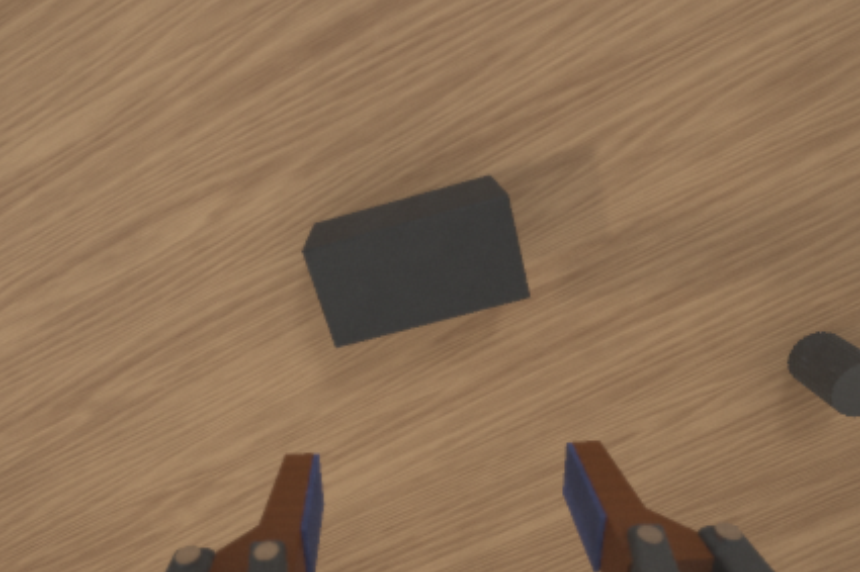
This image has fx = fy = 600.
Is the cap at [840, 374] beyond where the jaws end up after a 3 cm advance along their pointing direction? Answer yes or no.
Yes
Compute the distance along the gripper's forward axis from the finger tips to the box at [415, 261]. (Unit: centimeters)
5.4 cm
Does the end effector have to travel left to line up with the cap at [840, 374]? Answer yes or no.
No
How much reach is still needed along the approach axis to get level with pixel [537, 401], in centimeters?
8.8 cm
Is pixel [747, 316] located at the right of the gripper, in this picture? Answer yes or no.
Yes
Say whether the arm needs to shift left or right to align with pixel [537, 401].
Right
